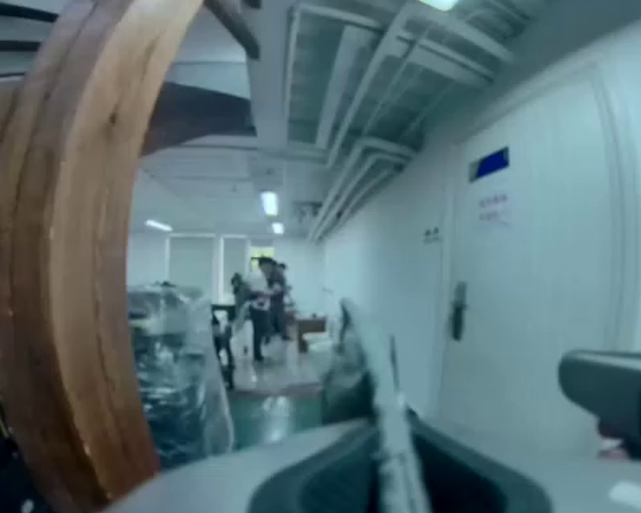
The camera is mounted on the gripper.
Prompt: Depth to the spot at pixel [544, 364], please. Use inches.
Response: 24.1

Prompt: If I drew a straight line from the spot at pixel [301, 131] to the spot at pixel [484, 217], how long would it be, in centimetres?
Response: 191.1

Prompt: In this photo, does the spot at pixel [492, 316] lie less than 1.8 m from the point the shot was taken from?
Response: Yes.

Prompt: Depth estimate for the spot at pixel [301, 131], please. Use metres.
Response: 2.347

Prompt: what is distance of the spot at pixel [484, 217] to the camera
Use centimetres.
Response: 106.7

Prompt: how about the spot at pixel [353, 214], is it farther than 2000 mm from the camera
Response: Yes.

